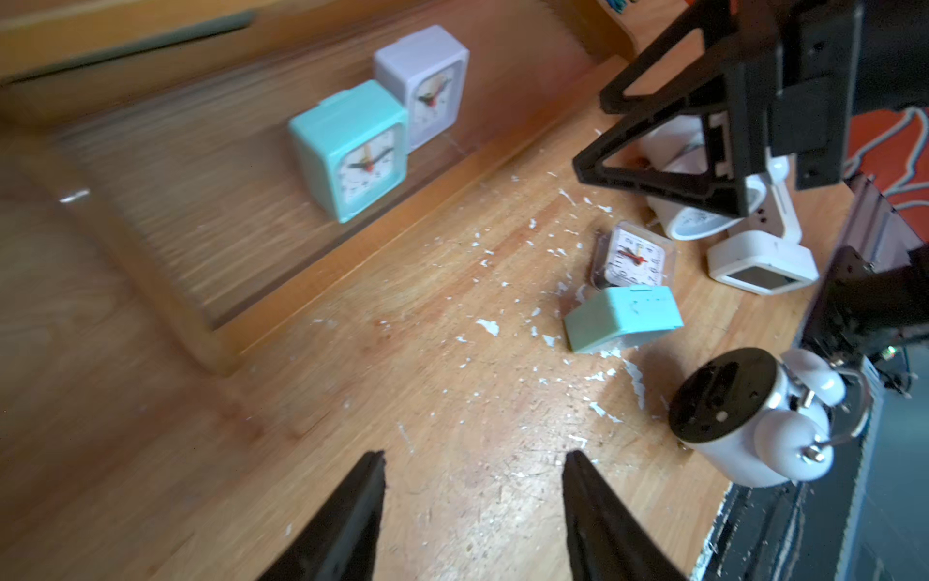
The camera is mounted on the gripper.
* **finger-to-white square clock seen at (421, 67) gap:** 8.4 inches
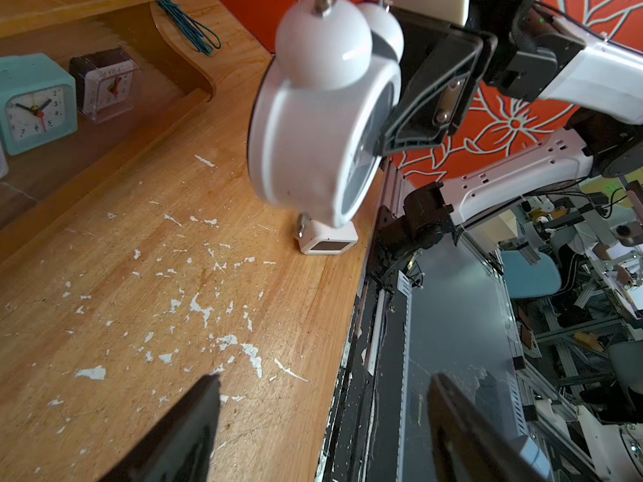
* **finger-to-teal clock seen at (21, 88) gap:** 11.6 inches
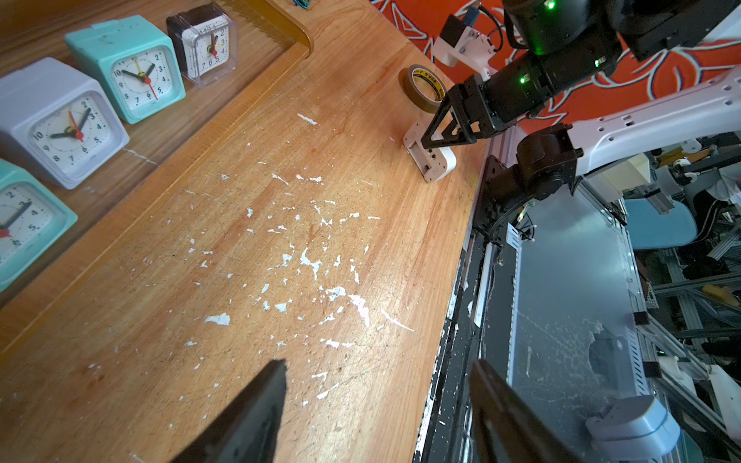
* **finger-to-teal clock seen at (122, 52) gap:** 11.0 inches
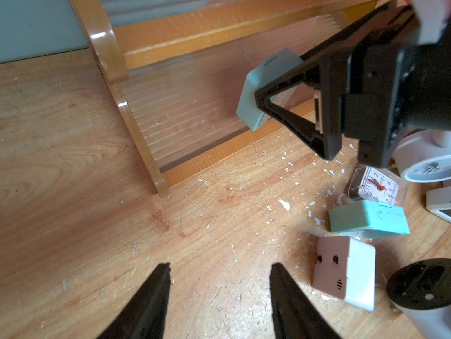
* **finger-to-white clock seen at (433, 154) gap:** 13.6 inches
